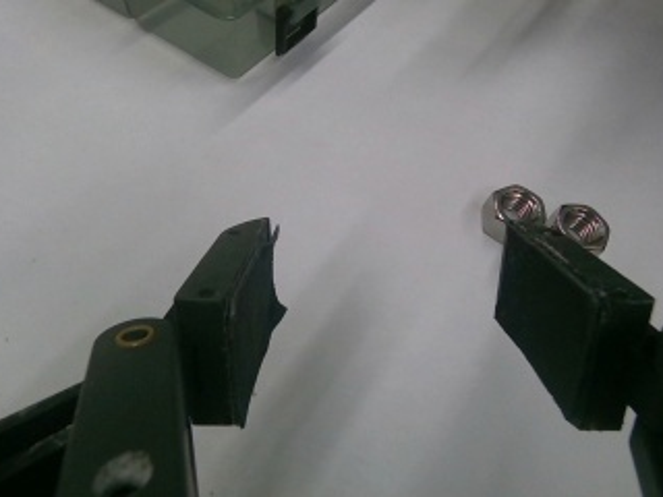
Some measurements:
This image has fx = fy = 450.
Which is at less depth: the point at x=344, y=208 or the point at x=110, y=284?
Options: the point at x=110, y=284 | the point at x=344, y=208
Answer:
the point at x=110, y=284
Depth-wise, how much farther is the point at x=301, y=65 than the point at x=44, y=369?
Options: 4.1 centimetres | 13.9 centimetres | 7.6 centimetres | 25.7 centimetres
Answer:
7.6 centimetres
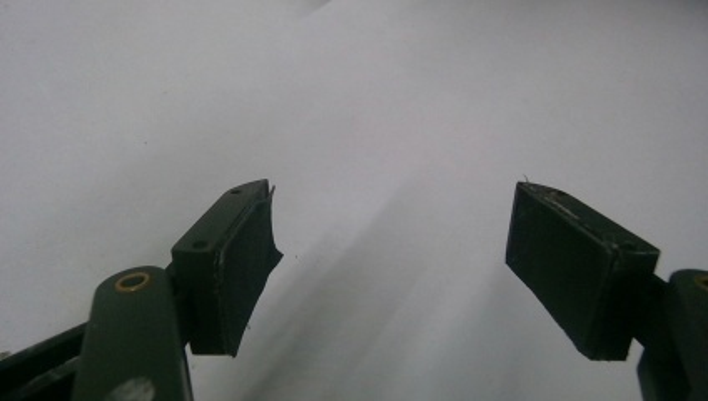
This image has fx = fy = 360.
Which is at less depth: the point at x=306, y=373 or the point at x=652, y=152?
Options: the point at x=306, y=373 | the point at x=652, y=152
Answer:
the point at x=306, y=373
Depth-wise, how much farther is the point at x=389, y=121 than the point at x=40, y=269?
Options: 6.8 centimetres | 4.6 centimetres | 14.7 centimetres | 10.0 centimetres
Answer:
4.6 centimetres
